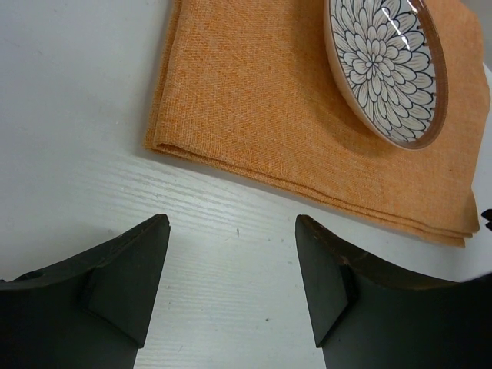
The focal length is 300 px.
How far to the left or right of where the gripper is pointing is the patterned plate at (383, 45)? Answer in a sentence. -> My estimate is 161 millimetres right.
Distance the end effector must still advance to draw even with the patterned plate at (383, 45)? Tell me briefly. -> Estimated 259 millimetres.
